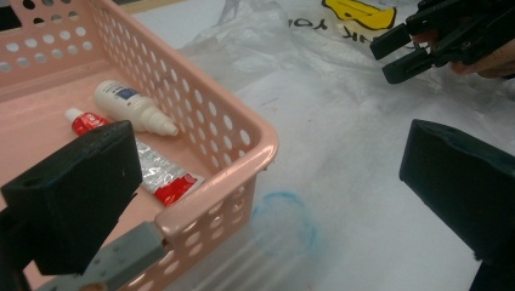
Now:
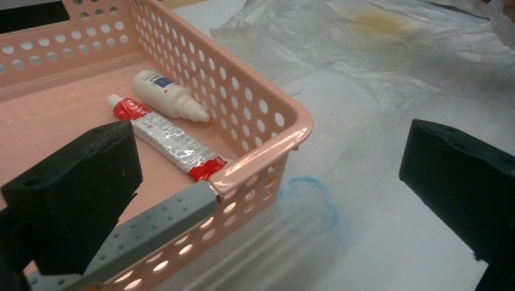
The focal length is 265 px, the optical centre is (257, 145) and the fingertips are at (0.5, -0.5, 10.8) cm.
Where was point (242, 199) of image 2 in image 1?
[206, 227]
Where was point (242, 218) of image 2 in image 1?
[210, 245]
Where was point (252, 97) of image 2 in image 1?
[216, 112]
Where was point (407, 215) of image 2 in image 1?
[389, 229]
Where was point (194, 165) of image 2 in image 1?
[160, 185]
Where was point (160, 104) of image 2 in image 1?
[124, 118]
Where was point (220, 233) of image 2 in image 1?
[185, 263]
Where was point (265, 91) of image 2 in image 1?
[228, 106]
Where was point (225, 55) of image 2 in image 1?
[186, 66]
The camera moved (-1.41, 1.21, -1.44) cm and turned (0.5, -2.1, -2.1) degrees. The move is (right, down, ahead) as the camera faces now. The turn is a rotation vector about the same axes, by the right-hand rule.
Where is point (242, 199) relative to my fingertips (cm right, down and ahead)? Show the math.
Same point in image 1: (206, 227)
Lens distortion: small
Without the rotation = (206, 227) rotated by (-0.5, 2.1, 2.1) degrees = (213, 227)
Shift in x = 213 - 242 = -29 px
Pixels from centre = 213 - 257 = -44 px
Depth = (focal length * move right - pixels from centre * move ahead) / shift = (265 * (-1.41) - (-44) * (-1.44)) / (-29) = (-373.65 - 63.36) / (-29) = -437.01 / (-29) = 15.1 cm
Right of the camera = (x - centre x) * depth / focal length = (242 - 257) * 15.1 / 265 = -0.9 cm
Down from the camera = (y - centre y) * depth / focal length = (199 - 145) * 15.1 / 265 = 3.1 cm
From the fingertips = (right, down, depth) - fingertips = (-0.9, 3.1, 15.1) - (0.5, -0.5, 10.8) = (-1.4, 3.6, 4.3) cm
If I closed now, would that point be between the fingertips? no
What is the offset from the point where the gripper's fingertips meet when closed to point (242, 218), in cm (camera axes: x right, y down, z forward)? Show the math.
Same point in image 1: (210, 245)
Lens distortion: small
Without the rotation = (210, 245) rotated by (-0.5, 2.1, 2.1) degrees = (216, 245)
Shift in y = 245 - 218 = 27 px
Pixels from centre = 245 - 145 = 100 px
Depth = (focal length * move down - pixels from centre * move ahead) / shift = (265 * 1.21 - 100 * (-1.44)) / 27 = (320.65 - (-144)) / 27 = 464.65 / 27 = 17.2 cm
Right of the camera = (x - centre x) * depth / focal length = (242 - 257) * 17.2 / 265 = -1.0 cm
Down from the camera = (y - centre y) * depth / focal length = (218 - 145) * 17.2 / 265 = 4.7 cm
From the fingertips = (right, down, depth) - fingertips = (-1.0, 4.7, 17.2) - (0.5, -0.5, 10.8) = (-1.5, 5.2, 6.4) cm
If I closed now, would that point be between the fingertips? no
